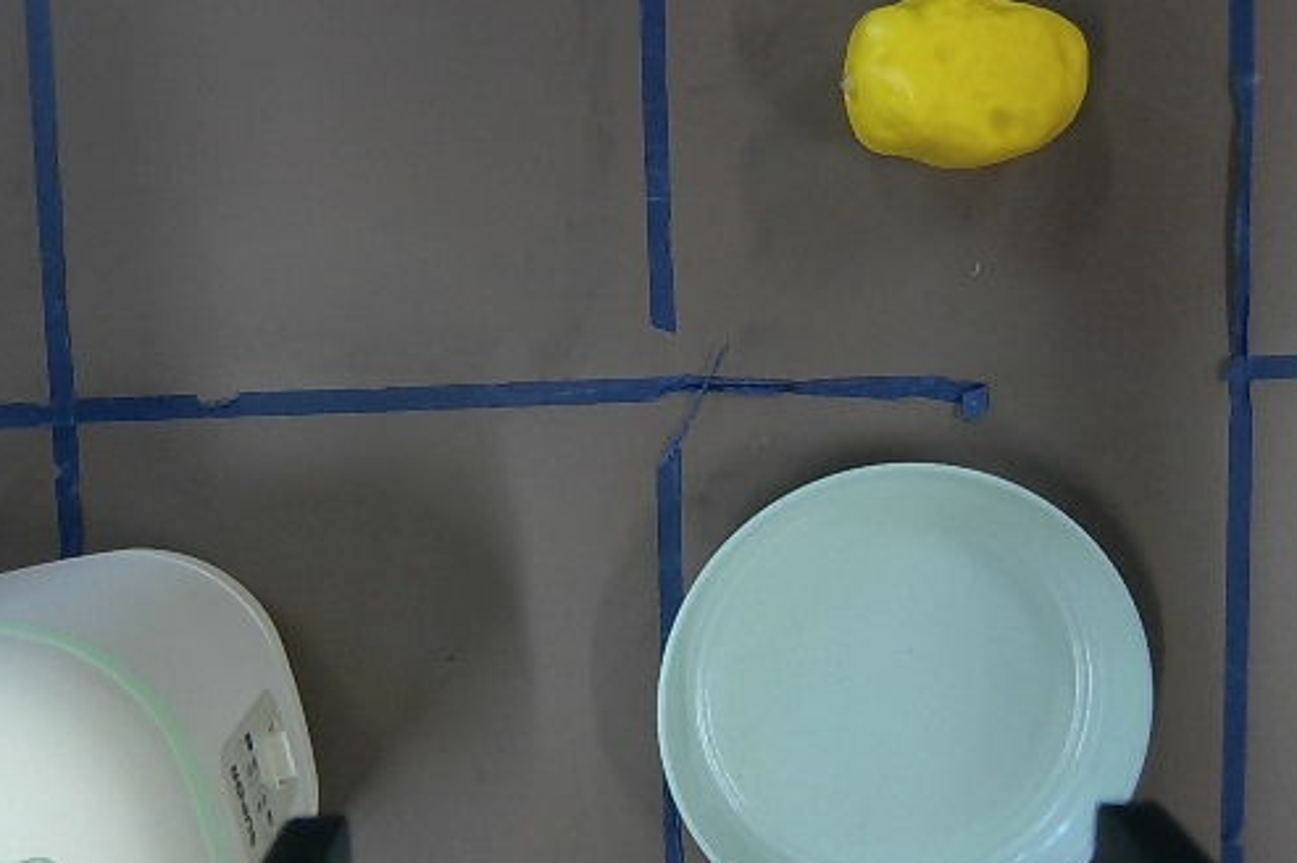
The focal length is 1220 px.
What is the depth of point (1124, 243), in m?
0.494
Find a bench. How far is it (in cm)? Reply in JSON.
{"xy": [356, 109], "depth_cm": 48.4}
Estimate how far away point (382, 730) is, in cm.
50.5
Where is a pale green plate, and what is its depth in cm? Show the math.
Location: (906, 701)
Endpoints: (659, 705), (1153, 705)
Apparent size = 1153 − 659 = 494 px
Actual size ≈ 19.9 cm
Depth = focal length × actual size / apparent size = 1220 × 19.9 / 494 = 49.1 cm
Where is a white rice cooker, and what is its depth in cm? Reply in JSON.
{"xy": [67, 740], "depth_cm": 32.4}
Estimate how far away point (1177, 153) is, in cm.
49.1
